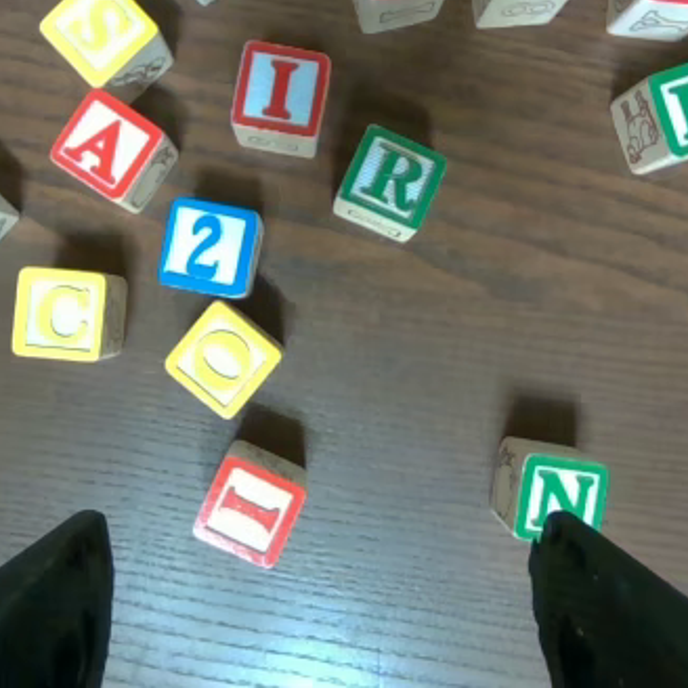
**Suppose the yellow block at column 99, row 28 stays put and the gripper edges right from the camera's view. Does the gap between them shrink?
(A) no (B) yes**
A

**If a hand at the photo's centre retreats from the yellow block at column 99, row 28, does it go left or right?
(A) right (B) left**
A

